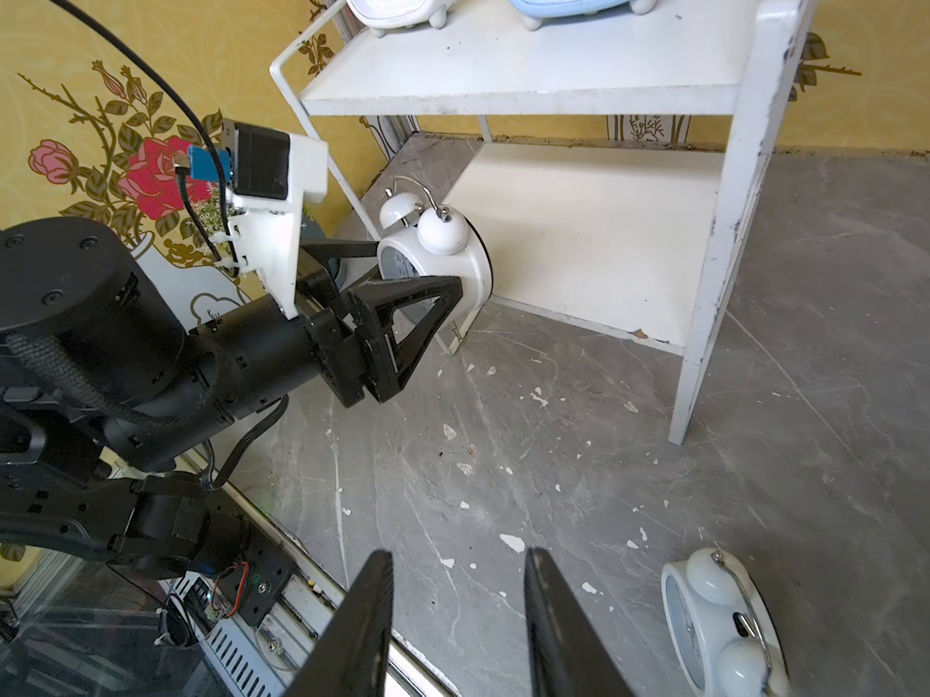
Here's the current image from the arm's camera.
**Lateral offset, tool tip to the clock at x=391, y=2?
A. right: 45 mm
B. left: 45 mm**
B

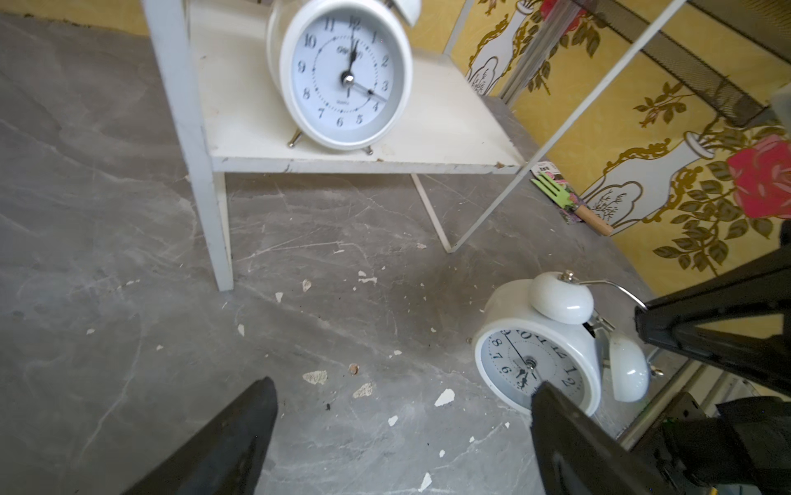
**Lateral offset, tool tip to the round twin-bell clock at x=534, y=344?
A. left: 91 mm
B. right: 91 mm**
B

